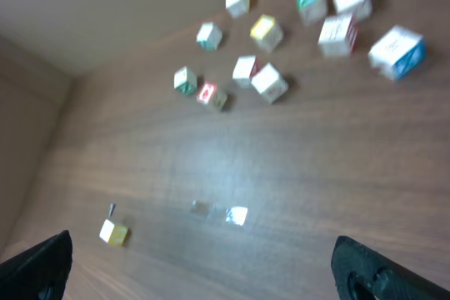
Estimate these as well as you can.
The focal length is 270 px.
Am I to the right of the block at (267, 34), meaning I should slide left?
Nope
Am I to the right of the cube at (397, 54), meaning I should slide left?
Nope
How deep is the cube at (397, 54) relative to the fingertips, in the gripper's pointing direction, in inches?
7.8 inches
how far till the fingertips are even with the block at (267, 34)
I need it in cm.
34.6 centimetres
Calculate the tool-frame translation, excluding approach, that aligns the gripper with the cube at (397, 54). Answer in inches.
7.3 inches right, then 1.9 inches up
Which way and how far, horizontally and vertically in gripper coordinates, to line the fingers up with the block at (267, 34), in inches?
3.5 inches right, then 2.4 inches up
